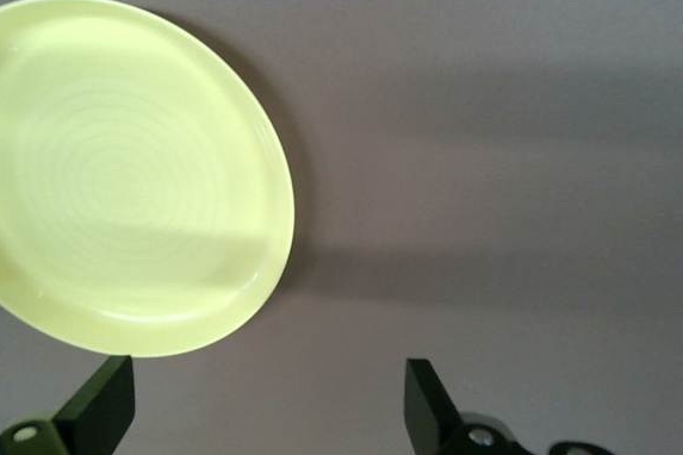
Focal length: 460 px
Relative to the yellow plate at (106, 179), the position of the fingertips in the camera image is lower.
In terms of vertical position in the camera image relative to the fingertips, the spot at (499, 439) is further down.
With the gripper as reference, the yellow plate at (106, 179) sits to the left.
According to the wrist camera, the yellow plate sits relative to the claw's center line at 0.06 m up.
